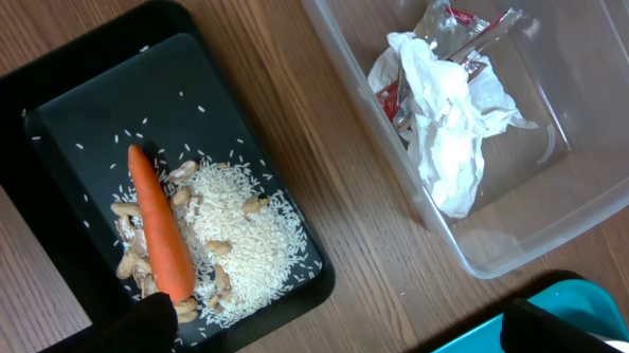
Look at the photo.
Operator: How far do you have to raise or lower the gripper, in its own frame, to point straight at the black tray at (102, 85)? Reply in plain English.
Robot: The end-effector-frame vertical offset from the gripper line to the black tray comes out to 2.6 centimetres up.
Operator: To get my fingers lined up with the black tray, which way and how far do I move sideways? Reply in plain English.
Robot: The horizontal offset in the image from the tool tip to the black tray is 20.4 centimetres left.
Operator: Fingertips to the carrot: how far? Reply in plain English.
Robot: The carrot sits 23.4 centimetres from the gripper's fingertips.
Operator: Tell me how much farther the gripper must advance to line up with the black tray. Reply in plain English.
Robot: To be level with the black tray, the gripper must still advance 23.1 centimetres.
